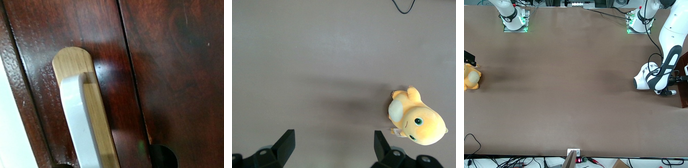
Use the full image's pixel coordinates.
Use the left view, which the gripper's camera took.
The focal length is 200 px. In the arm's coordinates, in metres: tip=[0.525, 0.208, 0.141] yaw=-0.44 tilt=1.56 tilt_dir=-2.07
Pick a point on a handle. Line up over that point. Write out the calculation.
Handle: pixel (84, 148)
Spot straight below the gripper: (147, 155)
Gap right in the image ≈ -0.026 m
Gap up in the image ≈ 0.030 m
Image right, in the arm's axes = (cos(yaw), sin(yaw)) = (cos(-0.44), sin(-0.44)) = (0.905, -0.426)
Image up, in the arm's axes = (-sin(yaw), cos(yaw)) = (0.426, 0.905)
Move = gap right × image right + gap up × image up = -0.026 × (0.905, -0.426) + 0.030 × (0.426, 0.905) = (-0.011, 0.038) m
Target = tip + move = (0.525, 0.208) + (-0.011, 0.038) = (0.514, 0.246) m
Length of the move = √((-0.011)² + 0.038²) = 0.040 m
Lined up before the move (within 0.02 m)? 0.040 ≥ 0.02, so no
